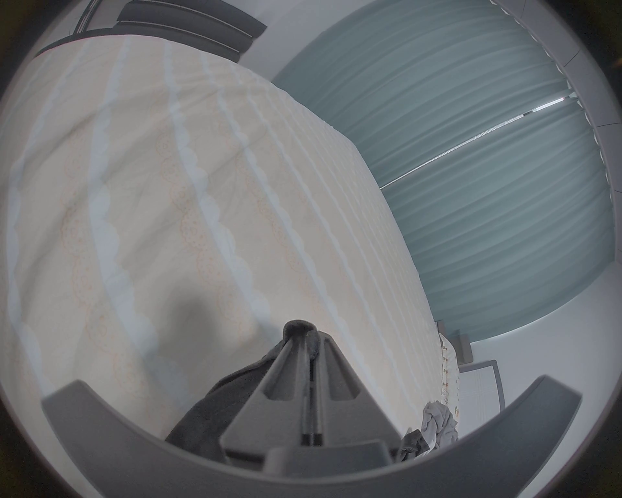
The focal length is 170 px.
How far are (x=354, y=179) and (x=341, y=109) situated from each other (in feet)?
3.681

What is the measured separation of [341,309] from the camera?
19.9cm

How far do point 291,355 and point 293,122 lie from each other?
0.425 metres

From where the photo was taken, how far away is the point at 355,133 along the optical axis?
45.61 inches

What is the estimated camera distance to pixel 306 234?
0.202 meters

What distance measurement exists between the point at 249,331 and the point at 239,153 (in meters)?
0.177

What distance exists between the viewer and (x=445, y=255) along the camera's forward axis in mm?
1091

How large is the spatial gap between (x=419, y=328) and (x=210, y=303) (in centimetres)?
67.5

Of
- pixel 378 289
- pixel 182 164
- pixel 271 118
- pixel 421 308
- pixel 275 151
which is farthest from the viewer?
pixel 421 308

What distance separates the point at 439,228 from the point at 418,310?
0.822 meters

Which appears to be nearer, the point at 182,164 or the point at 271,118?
the point at 182,164

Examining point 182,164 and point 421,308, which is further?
point 421,308

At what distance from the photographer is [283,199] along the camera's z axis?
19.2 cm

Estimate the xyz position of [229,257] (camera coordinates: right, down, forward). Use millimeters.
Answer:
(-60, 7, 118)

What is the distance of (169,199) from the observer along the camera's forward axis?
9.5 cm

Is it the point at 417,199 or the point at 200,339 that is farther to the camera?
the point at 417,199

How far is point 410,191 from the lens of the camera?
1103 millimetres

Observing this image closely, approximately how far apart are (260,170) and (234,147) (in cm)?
4.0

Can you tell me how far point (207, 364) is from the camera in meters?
0.079

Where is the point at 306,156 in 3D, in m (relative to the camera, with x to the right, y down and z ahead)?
(-0.006, -0.174, 0.294)

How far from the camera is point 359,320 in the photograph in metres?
0.222

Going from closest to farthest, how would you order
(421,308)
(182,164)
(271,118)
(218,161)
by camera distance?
(182,164) < (218,161) < (271,118) < (421,308)

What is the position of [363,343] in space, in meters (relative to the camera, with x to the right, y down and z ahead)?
(0.074, 0.131, 0.209)
